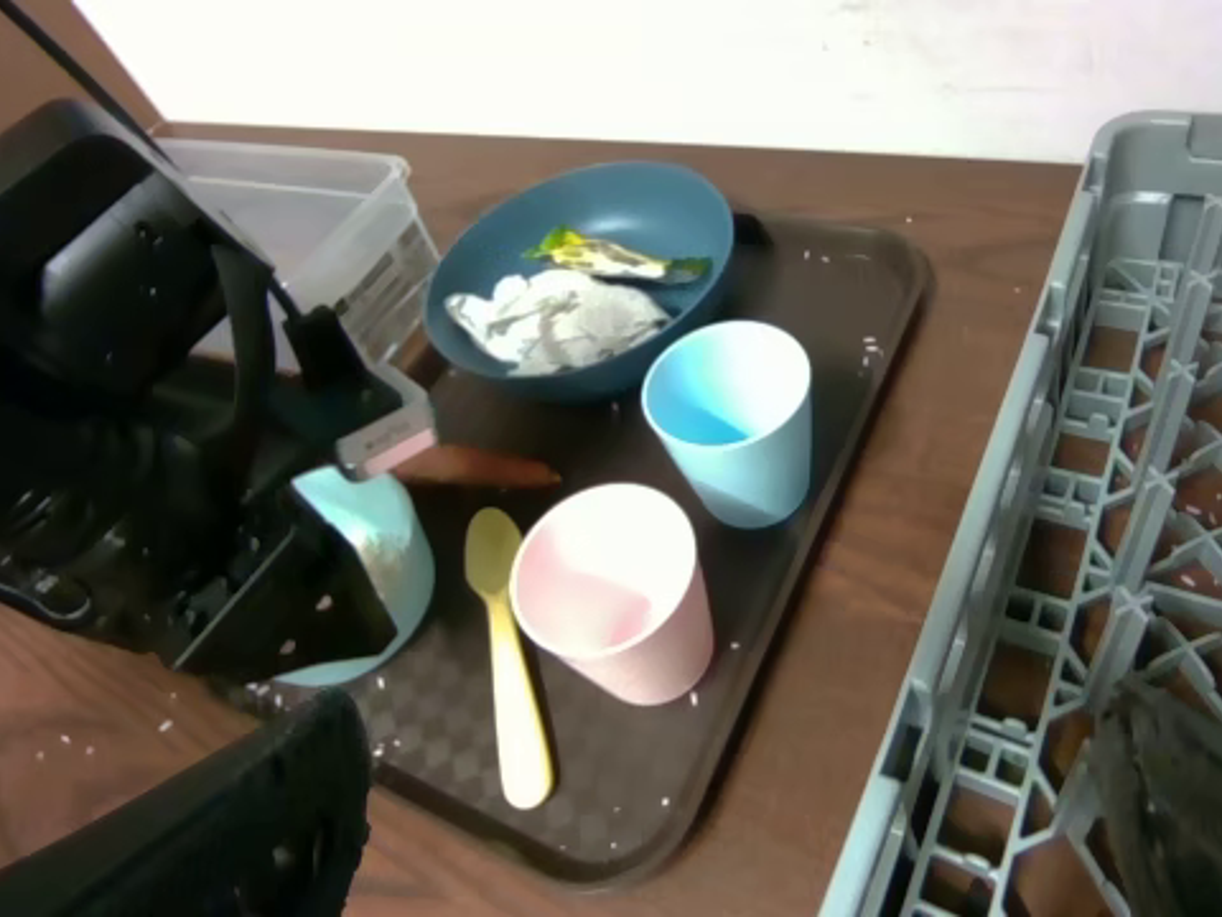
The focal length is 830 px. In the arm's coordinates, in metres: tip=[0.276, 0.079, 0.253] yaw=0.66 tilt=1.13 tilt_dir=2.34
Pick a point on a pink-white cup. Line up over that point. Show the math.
Pink-white cup: at (607, 587)
Going straight down, the gripper lands: below the picture
Offset right in the picture ≈ -0.100 m
Offset up in the picture ≈ 0.156 m
Picture right, in the arm's axes = (cos(yaw), sin(yaw)) = (cos(0.66), sin(0.66)) = (0.790, 0.613)
Picture up, in the arm's axes = (-sin(yaw), cos(yaw)) = (-0.613, 0.790)
Move = offset right × picture right + offset up × picture up = -0.100 × (0.790, 0.613) + 0.156 × (-0.613, 0.790) = (-0.175, 0.062) m
Goal = tip + move = (0.276, 0.079) + (-0.175, 0.062) = (0.101, 0.141) m
Length of the move = √((-0.175)² + 0.062²) = 0.186 m
Lined up before the move (within 0.02 m)? 0.186 ≥ 0.02, so no
